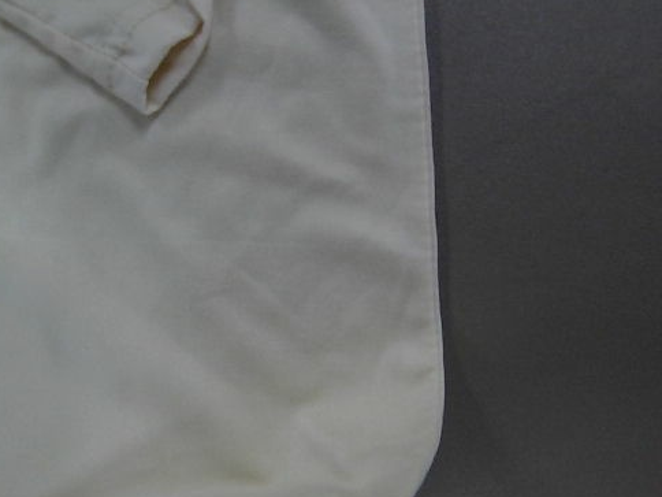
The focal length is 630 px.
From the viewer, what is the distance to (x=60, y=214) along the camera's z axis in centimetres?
20.1

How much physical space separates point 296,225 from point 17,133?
9.4 cm

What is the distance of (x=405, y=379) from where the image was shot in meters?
0.20

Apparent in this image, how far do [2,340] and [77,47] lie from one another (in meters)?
0.10

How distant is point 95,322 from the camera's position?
0.662 ft

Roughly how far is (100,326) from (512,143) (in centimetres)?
14.2

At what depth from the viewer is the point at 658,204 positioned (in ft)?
0.64

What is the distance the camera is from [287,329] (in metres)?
0.20

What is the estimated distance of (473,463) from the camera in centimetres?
20.2

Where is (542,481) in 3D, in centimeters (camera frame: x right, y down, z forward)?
(6.7, 7.4, 20.1)

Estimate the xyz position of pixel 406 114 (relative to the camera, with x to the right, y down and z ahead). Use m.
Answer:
(0.023, -0.041, 0.195)

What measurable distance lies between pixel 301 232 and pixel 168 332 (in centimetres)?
5.3

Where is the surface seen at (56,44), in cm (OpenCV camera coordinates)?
(-8.5, -6.3, 19.6)

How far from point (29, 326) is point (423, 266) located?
0.422ft

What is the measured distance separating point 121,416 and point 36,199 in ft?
0.25

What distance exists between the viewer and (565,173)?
7.71 inches

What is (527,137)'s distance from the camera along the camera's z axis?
0.642 ft

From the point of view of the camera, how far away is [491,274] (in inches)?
7.82
